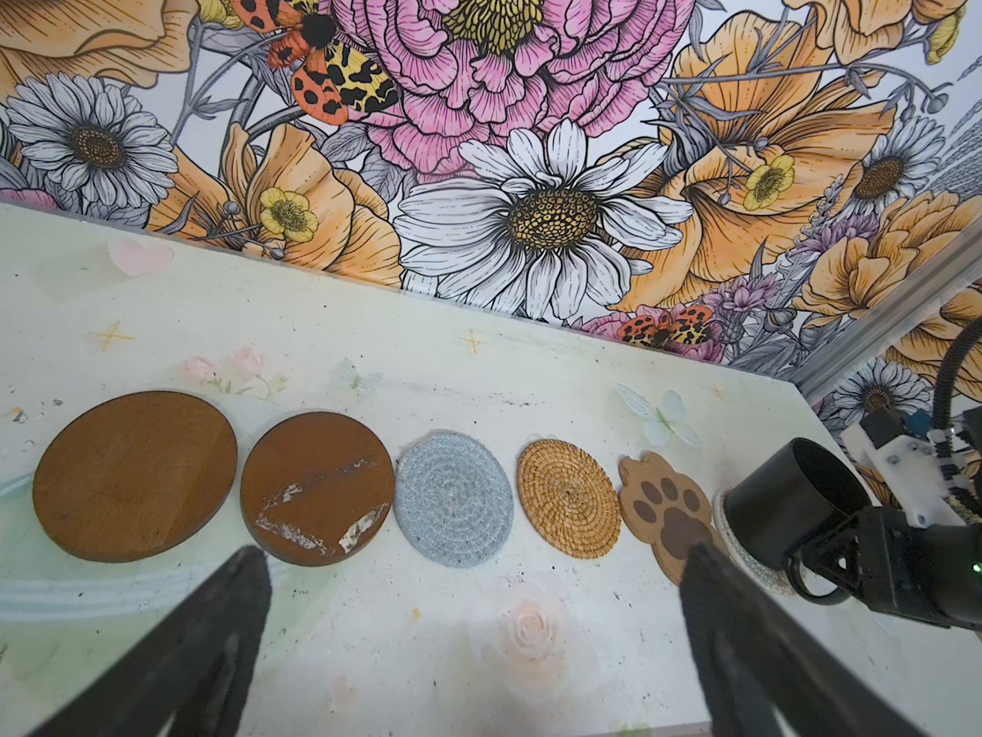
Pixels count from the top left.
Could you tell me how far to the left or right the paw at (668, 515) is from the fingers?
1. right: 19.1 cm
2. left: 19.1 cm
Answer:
1
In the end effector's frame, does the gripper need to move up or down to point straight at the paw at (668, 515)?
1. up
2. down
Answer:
2
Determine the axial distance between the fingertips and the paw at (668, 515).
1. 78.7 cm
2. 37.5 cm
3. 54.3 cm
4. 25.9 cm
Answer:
4
